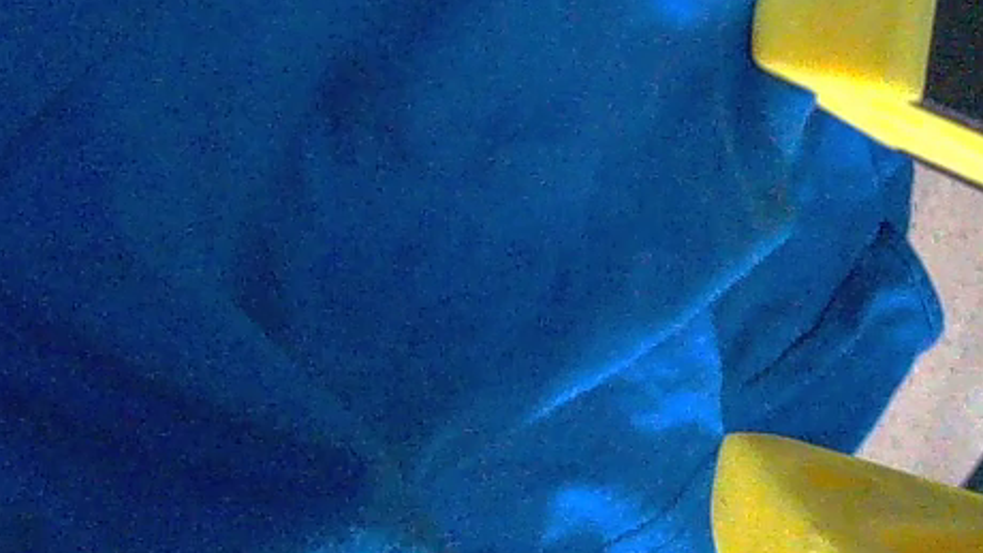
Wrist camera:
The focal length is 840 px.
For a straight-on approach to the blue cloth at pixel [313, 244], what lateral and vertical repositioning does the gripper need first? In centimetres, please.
1.8 cm to the left and 1.6 cm up.
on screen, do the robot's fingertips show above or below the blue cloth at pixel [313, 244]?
Below.
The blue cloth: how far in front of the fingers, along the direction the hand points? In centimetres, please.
2.3 cm.
